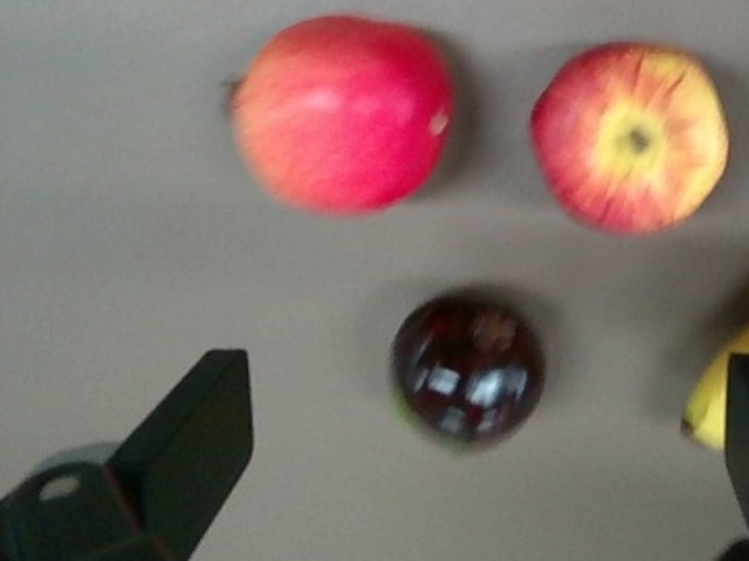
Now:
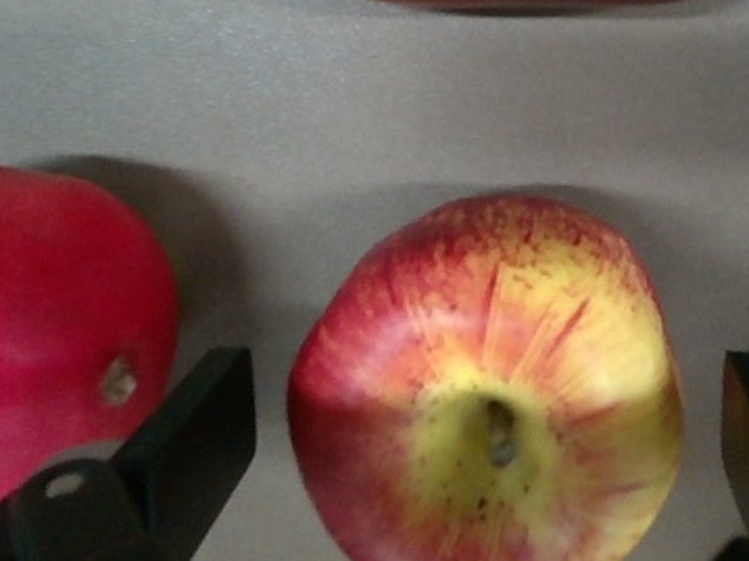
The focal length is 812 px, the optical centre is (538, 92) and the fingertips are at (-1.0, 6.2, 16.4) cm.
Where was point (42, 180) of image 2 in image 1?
[391, 24]
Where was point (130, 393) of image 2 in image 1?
[442, 128]
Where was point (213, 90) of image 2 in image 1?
out of view
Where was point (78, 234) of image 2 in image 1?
[415, 49]
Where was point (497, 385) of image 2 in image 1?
[639, 113]
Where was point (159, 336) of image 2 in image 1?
[447, 108]
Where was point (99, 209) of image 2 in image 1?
[414, 41]
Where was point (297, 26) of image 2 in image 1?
out of view
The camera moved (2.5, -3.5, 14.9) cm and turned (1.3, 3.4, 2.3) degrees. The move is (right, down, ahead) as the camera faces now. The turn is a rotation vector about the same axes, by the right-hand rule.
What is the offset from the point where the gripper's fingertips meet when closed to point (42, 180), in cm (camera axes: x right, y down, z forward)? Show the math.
Match in image 1: (391, 24)
Lens distortion: small
Without the rotation = (391, 24) rotated by (-1.3, -3.4, -2.3) degrees = (339, 49)
Shift in x = 339 − 42 = 297 px
Pixels from centre = 339 − 538 = -199 px
Depth = (focal length × move right − pixels from centre × move ahead) ÷ shift = (812 × 2.5 − (-199) × 14.9) ÷ 297 = (2030 − (-2965.1)) ÷ 297 = 4995.1 ÷ 297 = 16.8 cm
Right of the camera = (x − centre x) × depth ÷ focal length = (42 − 538) × 16.8 ÷ 812 = -10.3 cm
Down from the camera = (y − centre y) × depth ÷ focal length = (180 − 92) × 16.8 ÷ 812 = 1.8 cm
Offset = (right, down, depth) − fingertips = (-10.3, 1.8, 16.8) − (-1.0, 6.2, 16.4) = (-9.3, -4.4, 0.4) cm
Is that point where the fingertips would close? no
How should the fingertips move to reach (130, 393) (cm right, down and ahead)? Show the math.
Match in image 1: (442, 128)
Lens distortion: small
Without the rotation = (442, 128) rotated by (-1.3, -3.4, -2.3) degrees = (395, 152)
Shift in x = 395 − 130 = 265 px
Pixels from centre = 395 − 538 = -143 px
Depth = (focal length × move right − pixels from centre × move ahead) ÷ shift = (812 × 2.5 − (-143) × 14.9) ÷ 265 = (2030 − (-2130.7)) ÷ 265 = 4160.7 ÷ 265 = 15.7 cm
Right of the camera = (x − centre x) × depth ÷ focal length = (130 − 538) × 15.7 ÷ 812 = -7.9 cm
Down from the camera = (y − centre y) × depth ÷ focal length = (393 − 92) × 15.7 ÷ 812 = 5.8 cm
Offset = (right, down, depth) − fingertips = (-7.9, 5.8, 15.7) − (-1.0, 6.2, 16.4) = (-6.9, -0.4, -0.7) cm
Is that point where the fingertips would close? no
